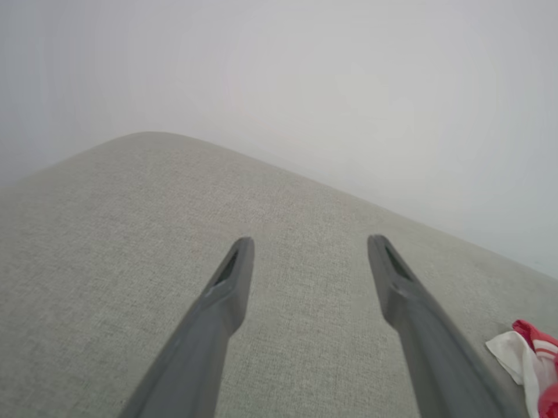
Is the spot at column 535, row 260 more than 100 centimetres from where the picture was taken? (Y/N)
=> N
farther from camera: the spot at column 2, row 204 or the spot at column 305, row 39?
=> spot at column 305, row 39
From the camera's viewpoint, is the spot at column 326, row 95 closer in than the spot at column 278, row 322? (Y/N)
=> N
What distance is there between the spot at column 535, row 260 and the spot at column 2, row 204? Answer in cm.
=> 100.2
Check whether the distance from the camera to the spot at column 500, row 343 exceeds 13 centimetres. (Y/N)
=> Y
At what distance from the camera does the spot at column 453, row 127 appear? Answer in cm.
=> 53.9
